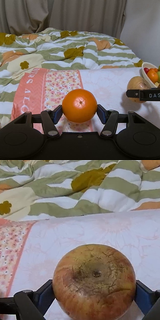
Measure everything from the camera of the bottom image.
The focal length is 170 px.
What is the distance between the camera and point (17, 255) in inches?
10.30

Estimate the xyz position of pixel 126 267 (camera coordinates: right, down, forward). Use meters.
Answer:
(0.033, 0.020, 0.117)

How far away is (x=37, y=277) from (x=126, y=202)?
0.404m

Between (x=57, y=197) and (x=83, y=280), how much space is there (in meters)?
0.577

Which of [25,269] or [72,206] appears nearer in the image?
[25,269]

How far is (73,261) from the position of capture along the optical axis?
120 millimetres

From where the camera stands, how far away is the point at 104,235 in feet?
0.803

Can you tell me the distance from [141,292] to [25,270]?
0.181m

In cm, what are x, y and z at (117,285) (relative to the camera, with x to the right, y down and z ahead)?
(2.4, 3.0, 10.7)

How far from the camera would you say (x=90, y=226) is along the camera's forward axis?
0.862 ft

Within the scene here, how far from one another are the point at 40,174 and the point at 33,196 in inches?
7.60

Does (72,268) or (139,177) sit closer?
(72,268)

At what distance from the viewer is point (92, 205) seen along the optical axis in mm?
506

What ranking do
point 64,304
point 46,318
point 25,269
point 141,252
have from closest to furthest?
point 64,304
point 46,318
point 141,252
point 25,269

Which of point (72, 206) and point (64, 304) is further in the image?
point (72, 206)

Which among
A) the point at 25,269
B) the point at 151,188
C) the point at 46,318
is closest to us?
the point at 46,318

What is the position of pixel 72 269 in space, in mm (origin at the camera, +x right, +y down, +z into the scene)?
(-5, 21, 116)

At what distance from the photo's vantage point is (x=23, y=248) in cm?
26.8

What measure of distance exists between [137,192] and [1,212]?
0.550m

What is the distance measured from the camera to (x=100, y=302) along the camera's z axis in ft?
0.330

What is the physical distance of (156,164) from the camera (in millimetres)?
651

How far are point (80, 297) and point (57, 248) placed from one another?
153 mm

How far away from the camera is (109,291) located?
0.104m
